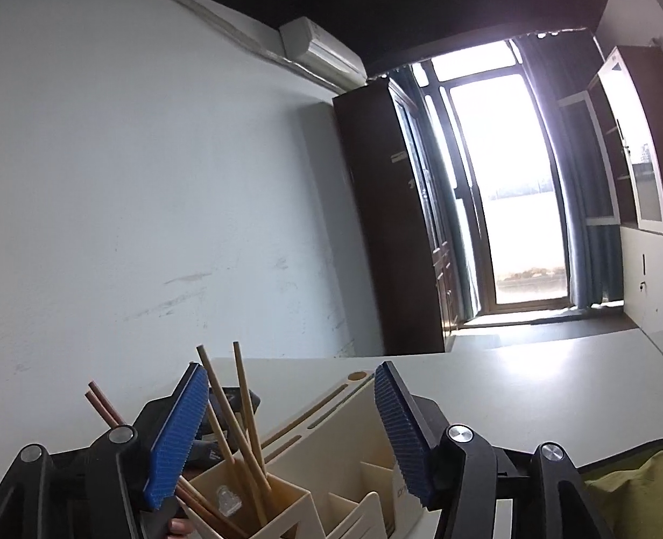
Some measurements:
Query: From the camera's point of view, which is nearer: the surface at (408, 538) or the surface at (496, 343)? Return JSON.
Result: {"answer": "surface at (408, 538)"}
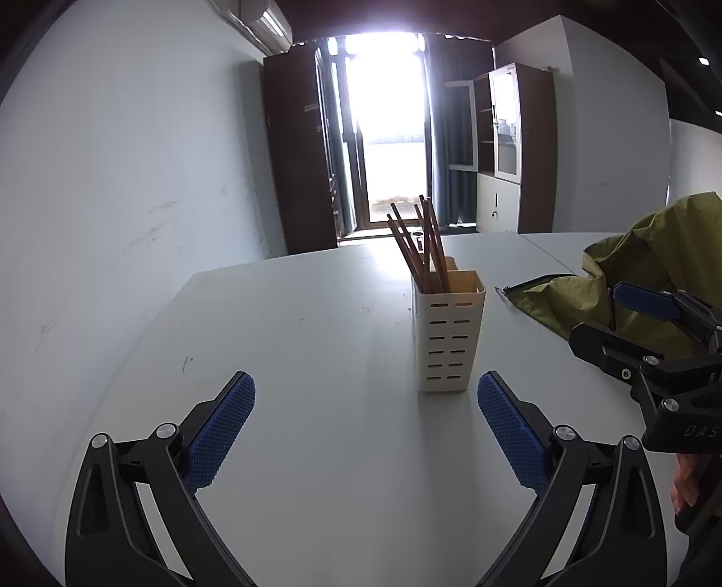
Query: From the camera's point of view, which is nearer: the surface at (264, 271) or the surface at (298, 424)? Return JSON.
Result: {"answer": "surface at (298, 424)"}
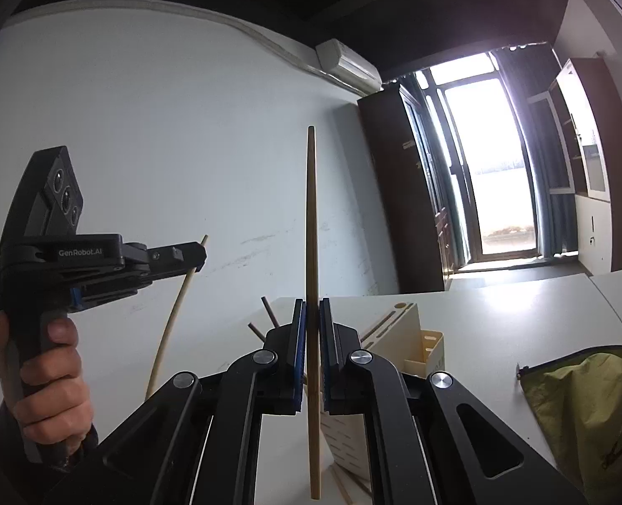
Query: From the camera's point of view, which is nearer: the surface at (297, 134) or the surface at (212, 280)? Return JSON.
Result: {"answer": "surface at (212, 280)"}
